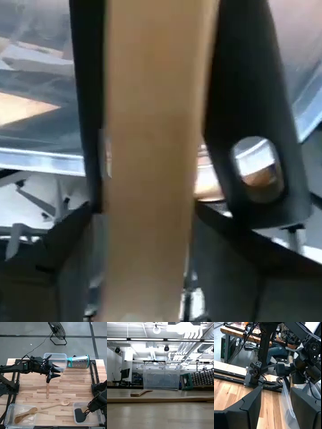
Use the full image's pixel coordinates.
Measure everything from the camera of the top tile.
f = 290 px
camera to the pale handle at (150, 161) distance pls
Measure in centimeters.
roughly 8.0 centimeters
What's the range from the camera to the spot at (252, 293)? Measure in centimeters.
roughly 6.7 centimeters
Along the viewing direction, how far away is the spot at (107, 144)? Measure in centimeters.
roughly 8.0 centimeters
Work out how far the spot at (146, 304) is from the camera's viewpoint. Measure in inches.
roughly 3.6 inches
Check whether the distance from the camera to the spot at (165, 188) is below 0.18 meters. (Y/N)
Y
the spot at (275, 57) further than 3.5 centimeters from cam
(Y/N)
Y
